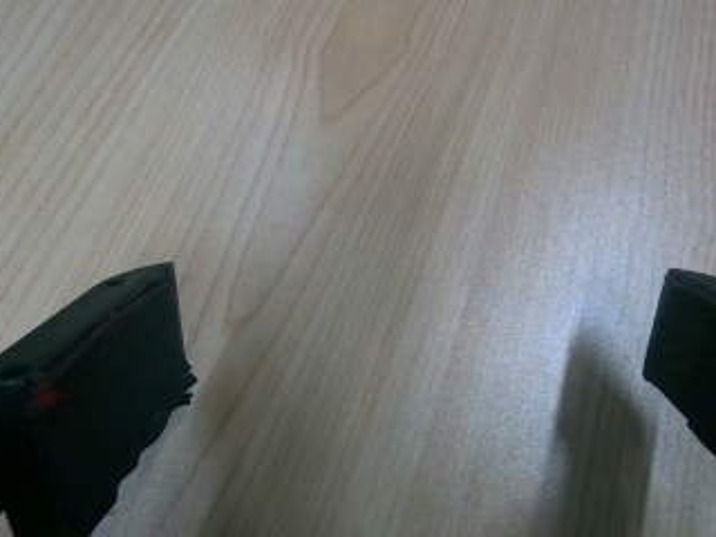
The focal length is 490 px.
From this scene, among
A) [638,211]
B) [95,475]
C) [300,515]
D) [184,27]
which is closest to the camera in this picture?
[95,475]

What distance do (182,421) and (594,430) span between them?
0.08 m

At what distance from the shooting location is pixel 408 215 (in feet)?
0.39

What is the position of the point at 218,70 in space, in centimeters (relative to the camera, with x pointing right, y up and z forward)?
(-3.9, 5.6, 13.7)

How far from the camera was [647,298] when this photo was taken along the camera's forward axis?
0.354 ft

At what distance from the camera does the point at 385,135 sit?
12.7 cm

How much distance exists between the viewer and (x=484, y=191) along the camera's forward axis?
0.12m

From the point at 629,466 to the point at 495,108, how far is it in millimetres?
91

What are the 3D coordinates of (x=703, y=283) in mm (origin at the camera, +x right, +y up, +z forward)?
(55, -2, 75)

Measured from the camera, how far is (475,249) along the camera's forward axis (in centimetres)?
11.4

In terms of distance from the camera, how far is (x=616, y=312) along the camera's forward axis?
0.351 feet

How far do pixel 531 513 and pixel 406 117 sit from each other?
0.10m

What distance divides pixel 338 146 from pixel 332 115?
0.034 ft

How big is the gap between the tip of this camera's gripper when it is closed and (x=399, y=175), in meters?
0.03

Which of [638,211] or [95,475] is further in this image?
[638,211]

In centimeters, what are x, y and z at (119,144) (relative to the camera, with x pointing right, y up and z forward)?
(-6.2, 3.2, 12.8)

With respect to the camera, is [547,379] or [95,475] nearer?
[95,475]

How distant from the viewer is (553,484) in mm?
94

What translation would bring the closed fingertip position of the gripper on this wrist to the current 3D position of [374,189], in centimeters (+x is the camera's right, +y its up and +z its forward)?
(-0.8, 2.7, 0.7)

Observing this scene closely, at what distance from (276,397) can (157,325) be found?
0.04m

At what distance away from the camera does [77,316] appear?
6.6 centimetres

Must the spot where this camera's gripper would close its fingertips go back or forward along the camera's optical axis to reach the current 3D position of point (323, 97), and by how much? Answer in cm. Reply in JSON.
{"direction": "forward", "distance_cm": 1.9}

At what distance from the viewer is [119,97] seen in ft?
0.44

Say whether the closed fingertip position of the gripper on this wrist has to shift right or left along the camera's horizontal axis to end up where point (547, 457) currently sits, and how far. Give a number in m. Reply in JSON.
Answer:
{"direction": "right", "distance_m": 0.026}

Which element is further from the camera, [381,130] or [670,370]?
[381,130]

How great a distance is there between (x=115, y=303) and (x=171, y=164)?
67mm

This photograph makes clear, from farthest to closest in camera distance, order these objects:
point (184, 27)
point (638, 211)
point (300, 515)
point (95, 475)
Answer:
point (184, 27) → point (638, 211) → point (300, 515) → point (95, 475)
